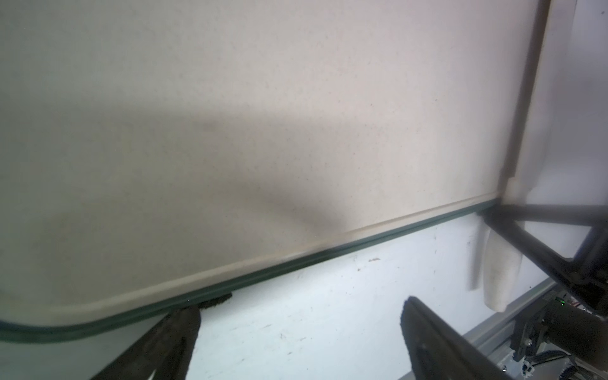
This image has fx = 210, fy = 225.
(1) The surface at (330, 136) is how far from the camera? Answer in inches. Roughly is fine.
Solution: 4 in.
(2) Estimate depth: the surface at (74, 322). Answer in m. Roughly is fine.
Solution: 0.08 m.
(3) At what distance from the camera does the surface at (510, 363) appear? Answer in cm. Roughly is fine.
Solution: 30 cm.
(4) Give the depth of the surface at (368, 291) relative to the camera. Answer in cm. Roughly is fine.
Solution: 14 cm.
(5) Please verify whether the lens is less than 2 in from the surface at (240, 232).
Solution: No.
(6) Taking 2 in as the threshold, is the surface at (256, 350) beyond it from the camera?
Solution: Yes.
